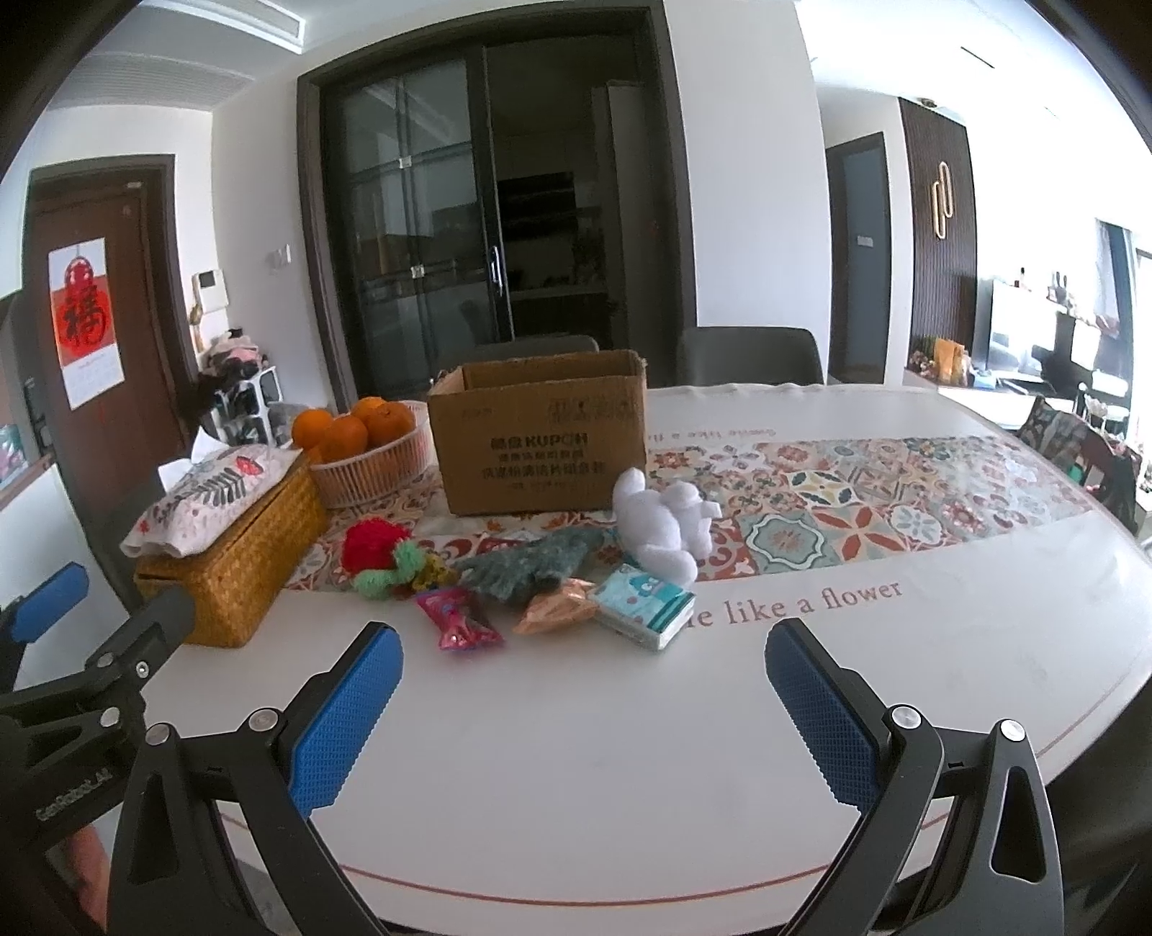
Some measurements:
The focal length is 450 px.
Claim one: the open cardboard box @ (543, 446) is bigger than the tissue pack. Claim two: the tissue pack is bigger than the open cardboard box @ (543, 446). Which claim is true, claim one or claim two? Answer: claim one
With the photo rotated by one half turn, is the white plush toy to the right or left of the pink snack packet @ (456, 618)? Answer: left
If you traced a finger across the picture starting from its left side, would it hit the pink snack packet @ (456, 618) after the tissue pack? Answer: no
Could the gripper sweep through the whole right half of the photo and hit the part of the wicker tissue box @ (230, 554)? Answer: no
